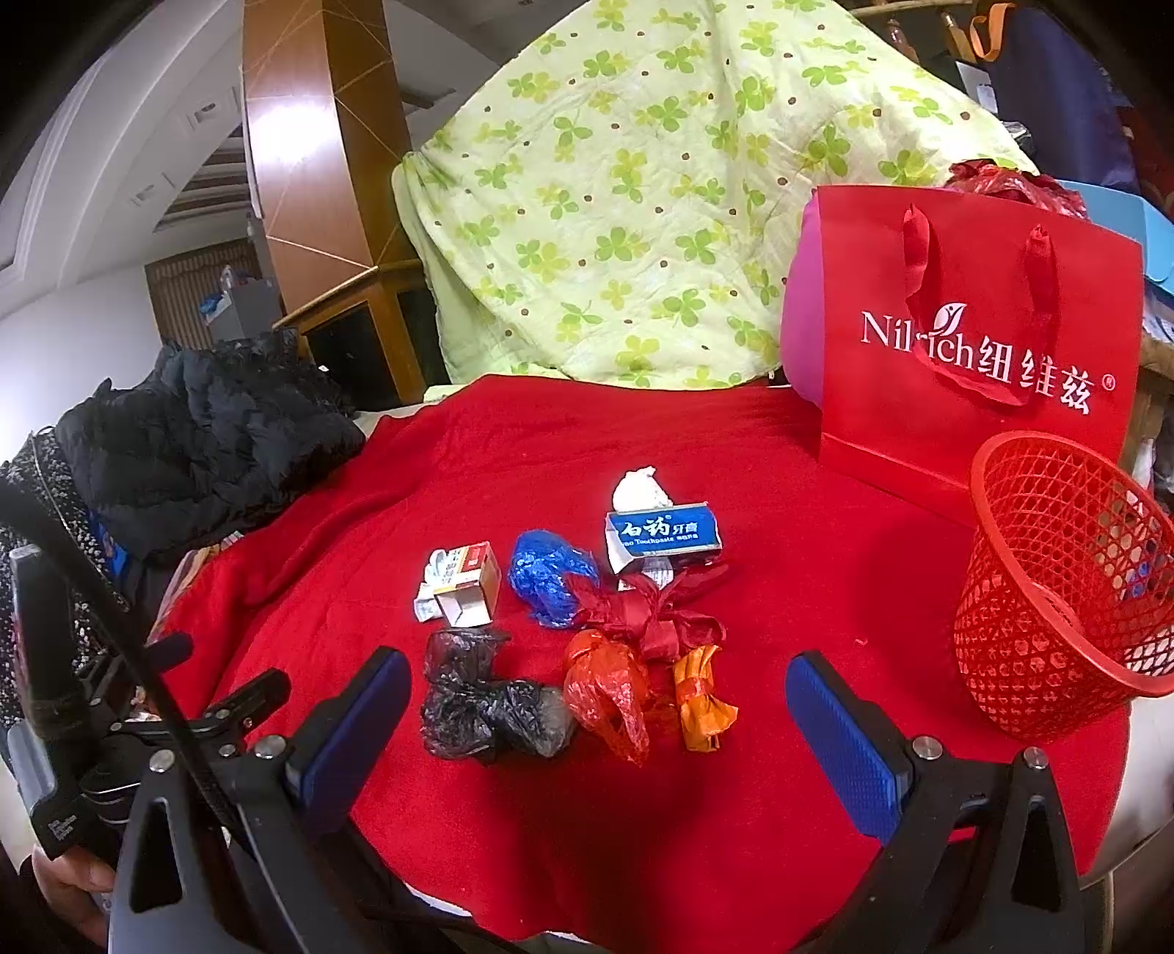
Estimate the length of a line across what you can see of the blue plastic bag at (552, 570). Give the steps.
Actual size ≈ 6.1 cm
Edge pixels: (532, 607), (568, 543)
Size in pixels = √((568 − 532)² + (607 − 543)²) = 73 px
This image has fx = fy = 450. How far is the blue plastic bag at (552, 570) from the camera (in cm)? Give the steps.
Distance from the camera = focal length × actual size / size in pixels = 450 × 6.1 / 73 = 37.6 cm
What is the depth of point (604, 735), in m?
0.24
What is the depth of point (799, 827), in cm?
20.2
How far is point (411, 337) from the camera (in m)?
1.10
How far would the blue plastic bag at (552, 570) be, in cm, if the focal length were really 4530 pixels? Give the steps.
Distance from the camera = focal length × actual size / size in pixels = 4530 × 6.1 / 73 = 378.5 cm
